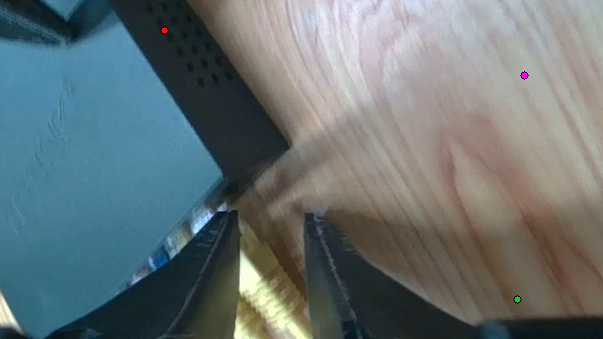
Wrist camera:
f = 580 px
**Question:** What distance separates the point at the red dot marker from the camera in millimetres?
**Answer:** 147 millimetres

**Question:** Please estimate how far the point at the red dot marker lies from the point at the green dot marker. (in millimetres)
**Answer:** 106 millimetres

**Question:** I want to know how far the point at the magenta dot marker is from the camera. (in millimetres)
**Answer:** 110 millimetres

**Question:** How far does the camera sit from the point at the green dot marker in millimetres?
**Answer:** 124 millimetres

